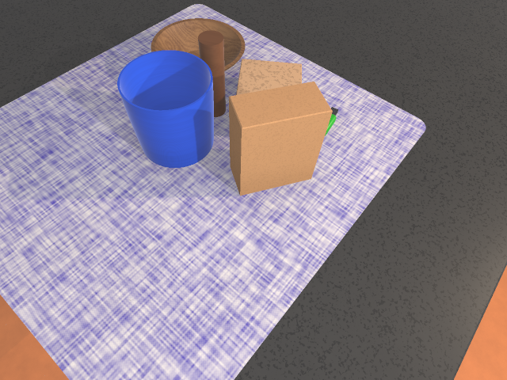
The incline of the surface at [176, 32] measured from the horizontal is 47°.
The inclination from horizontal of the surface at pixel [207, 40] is 1°.
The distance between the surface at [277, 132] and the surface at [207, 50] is 0.111 meters.
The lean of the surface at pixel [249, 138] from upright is 0°.
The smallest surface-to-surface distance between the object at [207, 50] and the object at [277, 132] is 0.070 meters.
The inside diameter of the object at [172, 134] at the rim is 0.076 meters.
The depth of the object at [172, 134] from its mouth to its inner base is 0.075 meters.
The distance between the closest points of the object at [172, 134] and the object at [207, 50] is 0.007 meters.
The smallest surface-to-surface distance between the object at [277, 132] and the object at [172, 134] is 0.025 meters.
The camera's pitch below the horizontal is 56°.
